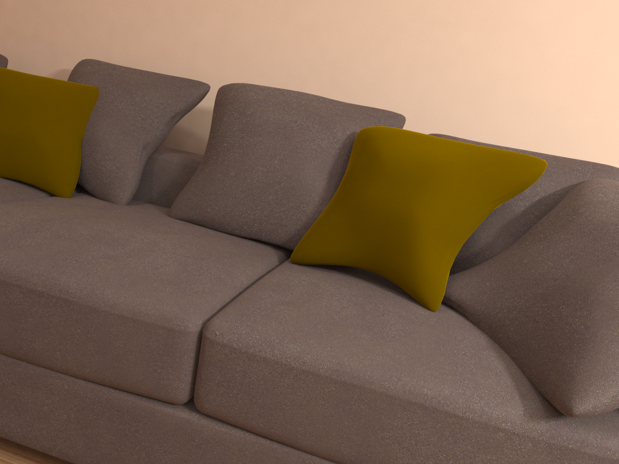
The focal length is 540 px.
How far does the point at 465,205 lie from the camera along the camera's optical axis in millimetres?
1531

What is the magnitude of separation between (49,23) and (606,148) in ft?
9.07

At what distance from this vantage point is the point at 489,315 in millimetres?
1387

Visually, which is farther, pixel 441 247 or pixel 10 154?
pixel 10 154

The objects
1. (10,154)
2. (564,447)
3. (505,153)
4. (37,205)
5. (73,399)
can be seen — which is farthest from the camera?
(10,154)

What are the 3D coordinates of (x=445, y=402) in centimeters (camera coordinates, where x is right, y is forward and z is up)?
(28, 112, -35)

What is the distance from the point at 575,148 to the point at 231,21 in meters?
1.66

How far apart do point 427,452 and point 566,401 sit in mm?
301

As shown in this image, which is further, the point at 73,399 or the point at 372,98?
the point at 372,98

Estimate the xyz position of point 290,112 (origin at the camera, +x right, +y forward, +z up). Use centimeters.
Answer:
(-7, 198, 44)

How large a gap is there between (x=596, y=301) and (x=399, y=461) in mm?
547

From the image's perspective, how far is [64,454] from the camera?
4.62 feet

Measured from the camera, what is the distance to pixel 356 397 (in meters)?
1.16

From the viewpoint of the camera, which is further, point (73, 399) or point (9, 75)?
point (9, 75)

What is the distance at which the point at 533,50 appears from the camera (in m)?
2.26

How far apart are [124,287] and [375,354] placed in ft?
2.07

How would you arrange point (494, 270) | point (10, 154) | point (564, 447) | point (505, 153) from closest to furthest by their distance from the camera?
point (564, 447) < point (494, 270) < point (505, 153) < point (10, 154)

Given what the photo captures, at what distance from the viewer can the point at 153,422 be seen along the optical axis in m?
1.32

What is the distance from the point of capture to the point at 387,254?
1567mm

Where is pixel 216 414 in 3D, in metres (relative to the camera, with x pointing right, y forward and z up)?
(-0.22, 1.27, -0.43)

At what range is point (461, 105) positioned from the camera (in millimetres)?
2369

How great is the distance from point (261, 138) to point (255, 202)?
234 mm

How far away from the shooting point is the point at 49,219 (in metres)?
1.69
